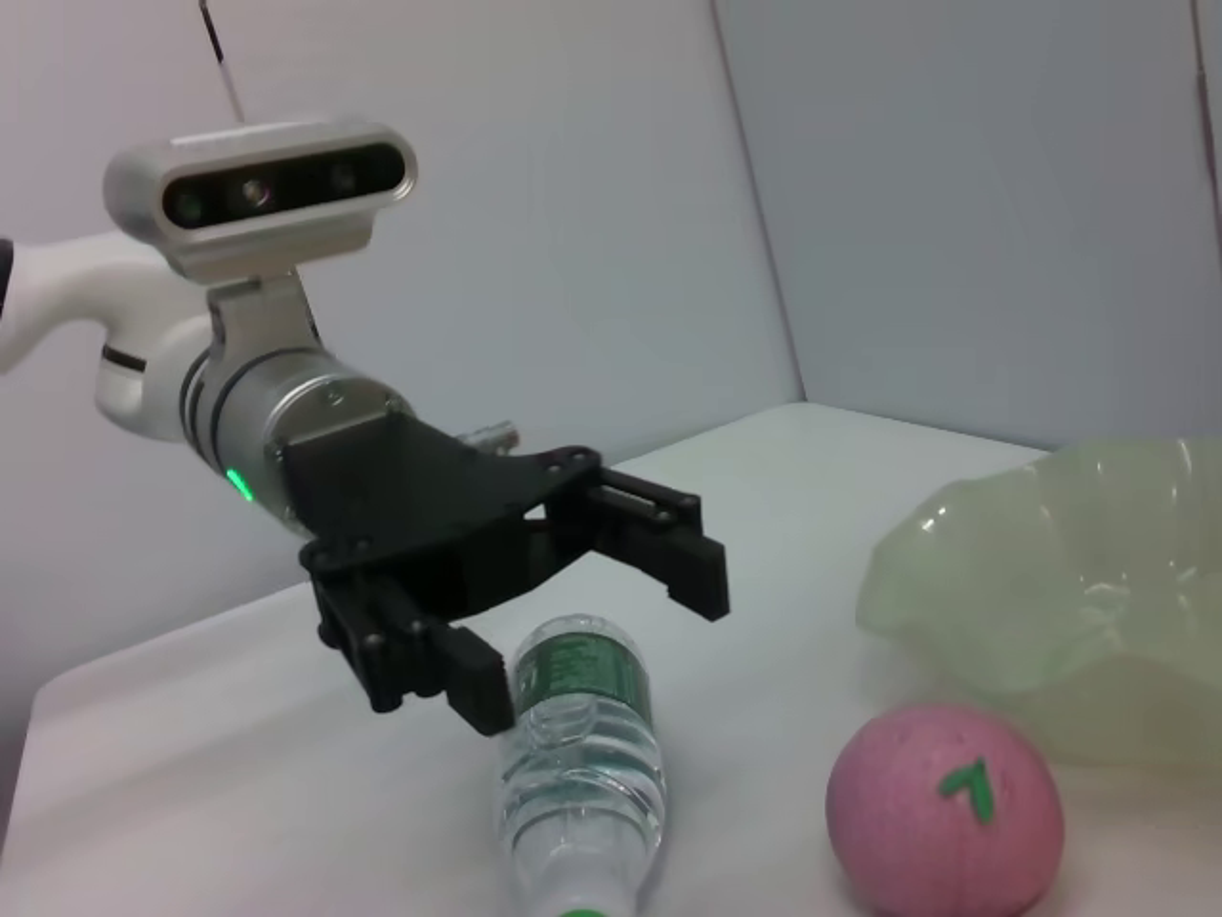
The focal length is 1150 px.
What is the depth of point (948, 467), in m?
0.715
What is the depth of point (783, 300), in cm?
91.5
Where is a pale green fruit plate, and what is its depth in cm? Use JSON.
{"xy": [1070, 591], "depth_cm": 50.1}
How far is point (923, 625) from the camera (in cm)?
44.1
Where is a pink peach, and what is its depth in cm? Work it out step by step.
Pixel: (944, 803)
Edges: (827, 810), (1060, 810)
Size in the image = 1060 - 827 = 233 px
Physical size ~ 6.6 cm
Depth = focal length * physical size / size in the image = 1150 * 6.6 / 233 = 32.6 cm
